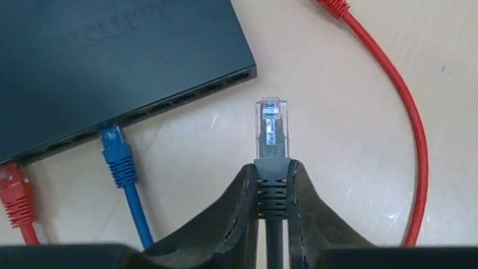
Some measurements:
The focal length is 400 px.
### What's the camera depth reading for the red plug located at (16,190)? Use a full sentence.
The image puts the red plug located at (16,190) at a depth of 21.0 centimeters.

### What would a ruler say the red plug located at (16,190) is, lengthwise? Use a full sentence.
In real life, the red plug located at (16,190) is about 3.9 centimeters long.

